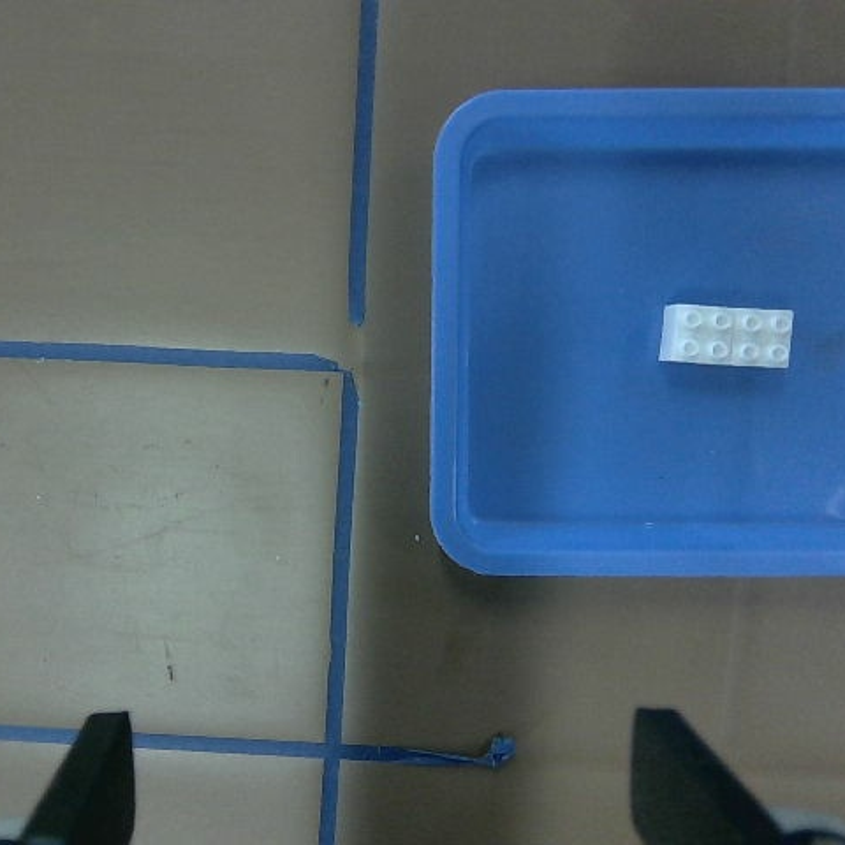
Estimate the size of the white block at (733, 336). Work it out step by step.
Real size ≈ 6.8 cm
Edge pixels: (662, 332), (788, 340)
Apparent size = √((788 - 662)² + (340 - 332)²) = 126 px
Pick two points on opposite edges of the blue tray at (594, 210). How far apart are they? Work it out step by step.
Real size ≈ 26.2 cm
Edge pixels: (656, 90), (656, 573)
Apparent size = 573 - 90 = 483 px
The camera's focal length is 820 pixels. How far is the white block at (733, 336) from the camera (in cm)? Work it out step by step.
Distance = focal length · real size / apparent size = 820 · 6.8 / 126 = 44.3 cm
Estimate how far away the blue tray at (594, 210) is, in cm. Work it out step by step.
Distance = focal length · real size / apparent size = 820 · 26.2 / 483 = 44.5 cm
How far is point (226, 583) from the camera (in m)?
0.499
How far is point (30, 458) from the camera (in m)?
0.494
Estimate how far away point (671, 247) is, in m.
0.470
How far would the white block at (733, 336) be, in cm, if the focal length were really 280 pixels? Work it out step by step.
Distance = focal length · real size / apparent size = 280 · 6.8 / 126 = 15.1 cm
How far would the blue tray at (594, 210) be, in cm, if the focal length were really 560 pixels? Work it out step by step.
Distance = focal length · real size / apparent size = 560 · 26.2 / 483 = 30.4 cm
